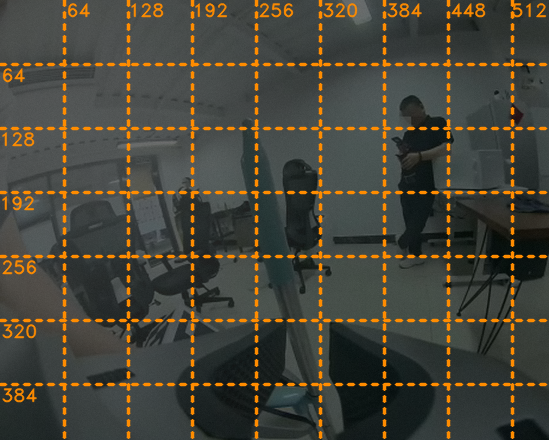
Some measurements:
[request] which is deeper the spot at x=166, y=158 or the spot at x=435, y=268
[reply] the spot at x=166, y=158
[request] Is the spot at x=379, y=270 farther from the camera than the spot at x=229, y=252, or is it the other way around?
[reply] the spot at x=229, y=252
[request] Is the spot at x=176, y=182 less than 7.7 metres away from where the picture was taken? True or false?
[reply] true
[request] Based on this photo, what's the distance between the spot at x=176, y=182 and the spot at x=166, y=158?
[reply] about 0.62 metres
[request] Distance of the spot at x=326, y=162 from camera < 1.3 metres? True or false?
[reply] false
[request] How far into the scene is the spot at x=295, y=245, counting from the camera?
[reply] about 1.56 metres
